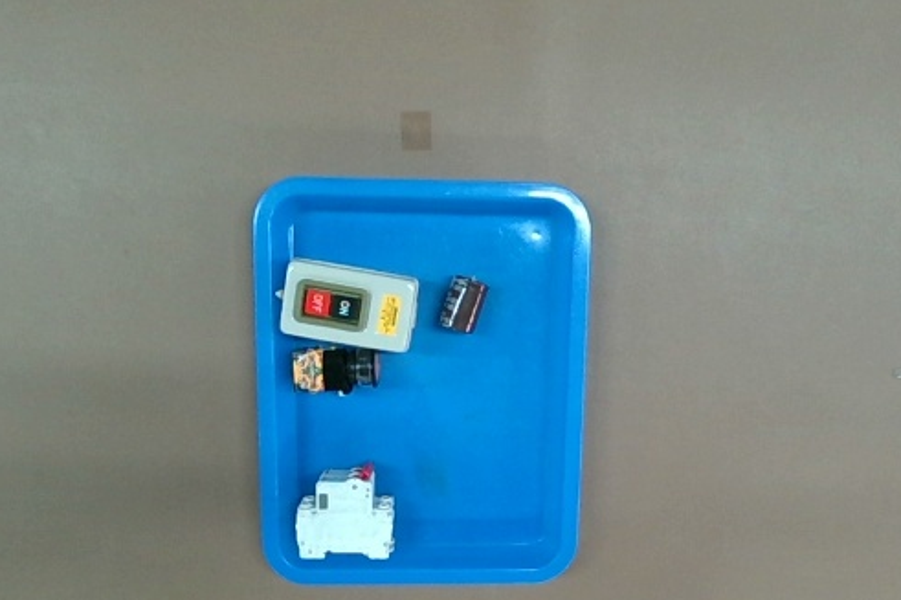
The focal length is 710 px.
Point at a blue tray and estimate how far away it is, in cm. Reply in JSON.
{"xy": [468, 428], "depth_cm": 61.4}
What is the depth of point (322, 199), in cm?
55.8
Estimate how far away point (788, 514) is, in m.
0.643
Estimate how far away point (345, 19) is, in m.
0.552
